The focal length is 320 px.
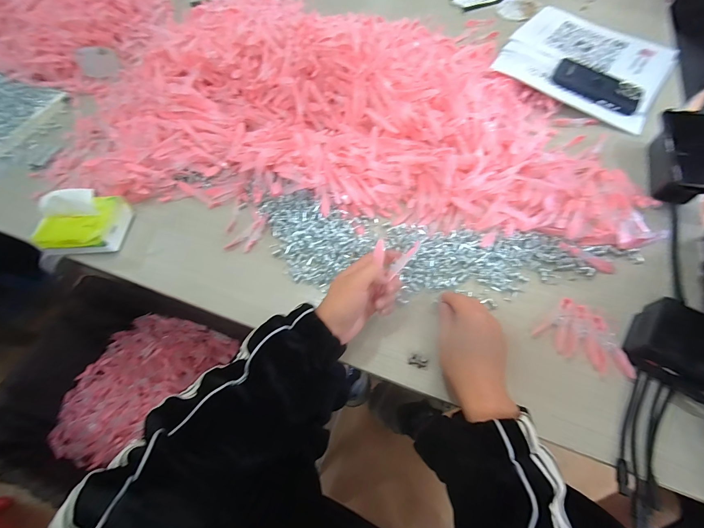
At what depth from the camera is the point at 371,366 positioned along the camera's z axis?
408mm

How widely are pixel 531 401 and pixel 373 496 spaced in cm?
78.1

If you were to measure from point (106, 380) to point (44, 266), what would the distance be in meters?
0.432

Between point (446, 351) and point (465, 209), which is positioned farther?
point (465, 209)

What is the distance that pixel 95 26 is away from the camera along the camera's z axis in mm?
797

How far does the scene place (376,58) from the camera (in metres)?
0.566

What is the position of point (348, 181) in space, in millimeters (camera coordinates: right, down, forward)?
(-7, -137, 521)

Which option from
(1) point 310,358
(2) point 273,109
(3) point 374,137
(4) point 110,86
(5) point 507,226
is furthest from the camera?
(4) point 110,86

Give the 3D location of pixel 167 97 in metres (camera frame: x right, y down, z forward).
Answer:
(-0.345, -0.311, 0.580)

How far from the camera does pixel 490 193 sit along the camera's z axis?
1.631 ft

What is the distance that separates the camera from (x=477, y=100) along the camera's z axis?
1.836ft

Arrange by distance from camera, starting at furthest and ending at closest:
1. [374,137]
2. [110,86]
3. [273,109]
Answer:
[110,86] → [273,109] → [374,137]

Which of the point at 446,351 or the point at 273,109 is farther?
the point at 273,109

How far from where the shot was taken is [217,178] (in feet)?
1.905

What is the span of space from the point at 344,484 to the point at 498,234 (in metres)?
0.891

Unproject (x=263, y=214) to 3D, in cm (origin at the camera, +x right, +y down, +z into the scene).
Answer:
(-14.8, -8.3, 52.3)

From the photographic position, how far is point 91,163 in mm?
588

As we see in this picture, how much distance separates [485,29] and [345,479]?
1.283 metres

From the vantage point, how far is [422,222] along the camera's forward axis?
1.641 ft

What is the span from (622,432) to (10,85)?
1317 millimetres

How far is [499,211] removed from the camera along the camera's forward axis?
0.490 m

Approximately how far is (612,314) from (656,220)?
0.598 feet
